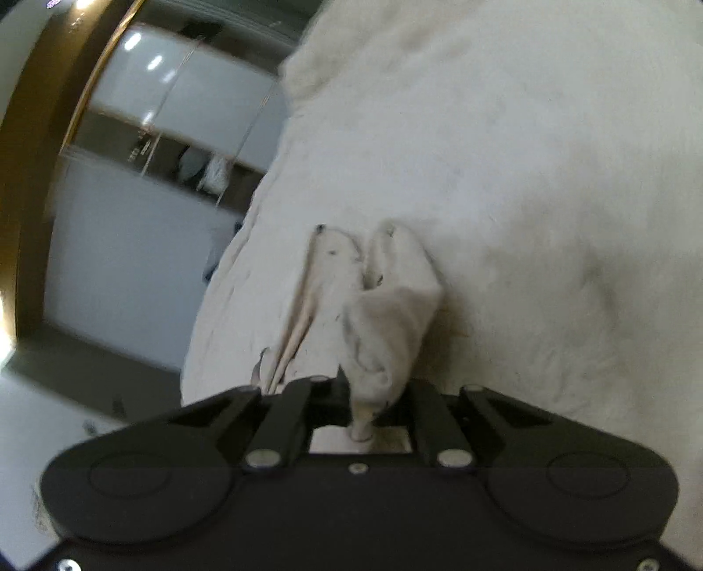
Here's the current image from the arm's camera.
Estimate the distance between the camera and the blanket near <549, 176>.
0.13 meters

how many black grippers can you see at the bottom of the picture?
just one

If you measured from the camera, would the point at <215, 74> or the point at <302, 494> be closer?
The point at <302, 494>

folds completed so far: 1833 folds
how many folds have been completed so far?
1833 folds have been completed so far.

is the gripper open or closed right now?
mostly closed, pinching something

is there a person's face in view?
no, there's no face anywhere in the photo.

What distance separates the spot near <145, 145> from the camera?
1.84 meters

